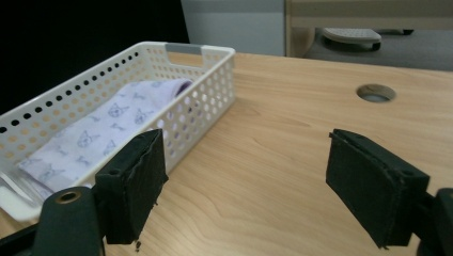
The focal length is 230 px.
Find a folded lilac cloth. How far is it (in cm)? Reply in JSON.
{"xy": [102, 132], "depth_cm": 31.7}
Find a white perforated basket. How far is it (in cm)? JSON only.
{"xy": [214, 80], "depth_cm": 30.0}
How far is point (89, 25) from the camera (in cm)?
106.4
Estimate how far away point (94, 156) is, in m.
0.293
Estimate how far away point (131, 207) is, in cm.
6.7
